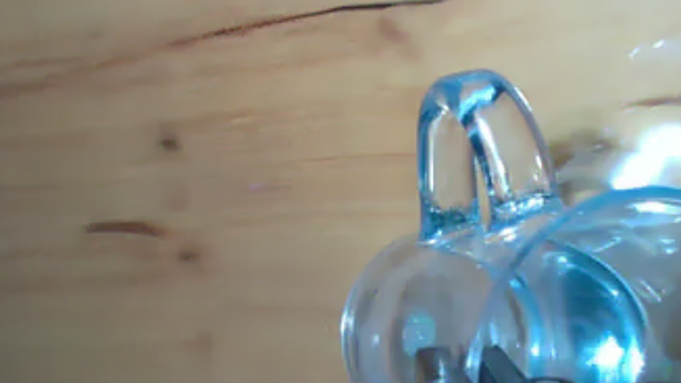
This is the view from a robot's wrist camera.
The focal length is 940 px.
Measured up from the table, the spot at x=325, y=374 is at 0 mm.
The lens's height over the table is 487 mm.
